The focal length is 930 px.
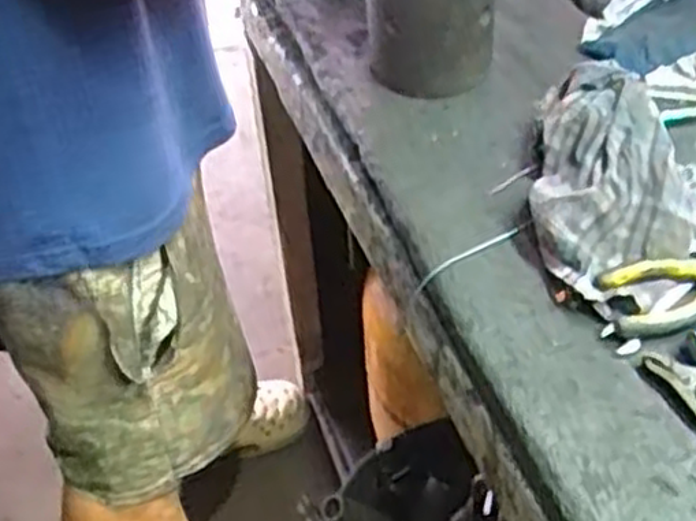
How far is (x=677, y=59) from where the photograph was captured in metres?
0.80

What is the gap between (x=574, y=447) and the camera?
0.57 metres

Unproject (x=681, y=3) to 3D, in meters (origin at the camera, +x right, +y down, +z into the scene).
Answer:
(0.312, -0.241, 0.849)

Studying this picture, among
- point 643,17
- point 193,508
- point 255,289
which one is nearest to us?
point 643,17

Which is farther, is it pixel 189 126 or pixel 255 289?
pixel 255 289

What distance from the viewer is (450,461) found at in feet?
3.31

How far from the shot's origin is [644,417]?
58.9 cm

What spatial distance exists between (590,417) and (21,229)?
0.44 m

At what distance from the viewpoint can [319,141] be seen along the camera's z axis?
2.808ft

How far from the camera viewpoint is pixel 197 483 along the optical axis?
1523 millimetres

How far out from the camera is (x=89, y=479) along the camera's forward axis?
0.94m

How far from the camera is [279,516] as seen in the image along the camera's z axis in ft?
4.85

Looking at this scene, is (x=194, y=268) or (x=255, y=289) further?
(x=255, y=289)

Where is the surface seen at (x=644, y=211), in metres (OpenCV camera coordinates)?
(0.217, -0.036, 0.666)

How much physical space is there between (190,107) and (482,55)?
26.3 centimetres

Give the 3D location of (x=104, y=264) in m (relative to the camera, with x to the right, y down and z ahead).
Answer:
(-0.187, 0.003, 0.725)

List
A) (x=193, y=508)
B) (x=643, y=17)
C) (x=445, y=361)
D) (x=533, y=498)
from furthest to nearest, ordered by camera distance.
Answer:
(x=193, y=508) → (x=643, y=17) → (x=445, y=361) → (x=533, y=498)

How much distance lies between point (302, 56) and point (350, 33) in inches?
2.12

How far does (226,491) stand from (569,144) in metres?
1.00

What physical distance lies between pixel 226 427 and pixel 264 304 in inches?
27.82

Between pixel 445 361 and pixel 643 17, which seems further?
pixel 643 17

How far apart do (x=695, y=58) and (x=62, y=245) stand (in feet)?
1.79

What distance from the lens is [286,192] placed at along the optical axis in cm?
121.2
